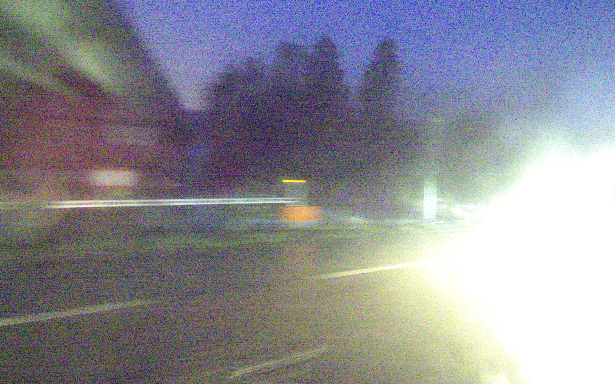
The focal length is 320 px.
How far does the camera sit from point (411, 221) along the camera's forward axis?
1442 cm

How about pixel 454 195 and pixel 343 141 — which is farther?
pixel 454 195

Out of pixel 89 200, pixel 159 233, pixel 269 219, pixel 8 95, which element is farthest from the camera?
pixel 8 95

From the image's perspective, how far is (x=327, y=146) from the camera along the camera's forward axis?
19.9 meters

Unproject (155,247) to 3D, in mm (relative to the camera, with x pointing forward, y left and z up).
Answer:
(8670, 4244, -1409)

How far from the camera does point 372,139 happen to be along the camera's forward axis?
23.9 meters

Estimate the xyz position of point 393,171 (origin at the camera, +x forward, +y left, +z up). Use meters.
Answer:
(18.88, -5.01, 1.34)

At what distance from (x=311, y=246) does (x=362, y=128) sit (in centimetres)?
1460

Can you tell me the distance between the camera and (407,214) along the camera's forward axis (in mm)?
18161

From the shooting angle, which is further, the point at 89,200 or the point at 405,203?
the point at 405,203

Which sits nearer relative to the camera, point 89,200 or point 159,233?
point 89,200

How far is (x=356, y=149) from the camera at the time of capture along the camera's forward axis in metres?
20.7

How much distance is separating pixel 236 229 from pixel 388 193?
37.1ft

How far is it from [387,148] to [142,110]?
1721 cm

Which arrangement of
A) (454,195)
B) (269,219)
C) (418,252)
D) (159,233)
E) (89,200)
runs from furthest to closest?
(454,195) > (269,219) > (159,233) > (89,200) > (418,252)

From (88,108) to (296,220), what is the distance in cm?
1508

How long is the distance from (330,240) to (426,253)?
3896 mm

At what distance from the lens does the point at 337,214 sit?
634 inches

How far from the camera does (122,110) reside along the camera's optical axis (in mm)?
18968

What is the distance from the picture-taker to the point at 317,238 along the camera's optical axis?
10.7 meters

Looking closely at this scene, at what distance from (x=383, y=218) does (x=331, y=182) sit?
343 cm

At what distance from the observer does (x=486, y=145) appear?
27592mm

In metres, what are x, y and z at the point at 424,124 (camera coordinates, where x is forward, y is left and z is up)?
(15.46, -5.64, 3.26)
